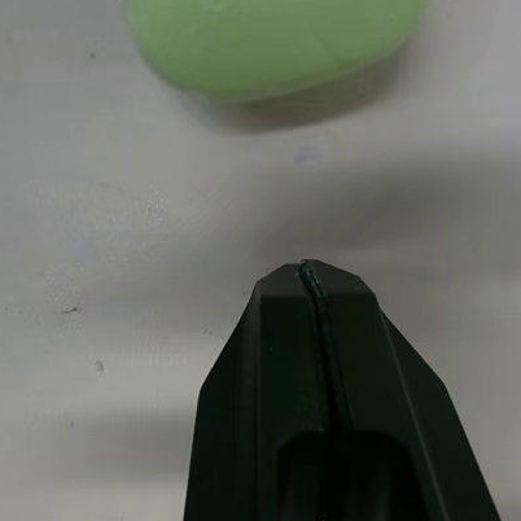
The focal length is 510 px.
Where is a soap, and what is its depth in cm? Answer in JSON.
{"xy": [277, 3], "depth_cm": 7.5}
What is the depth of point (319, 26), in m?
0.077
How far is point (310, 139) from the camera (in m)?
0.109
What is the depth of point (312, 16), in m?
0.076
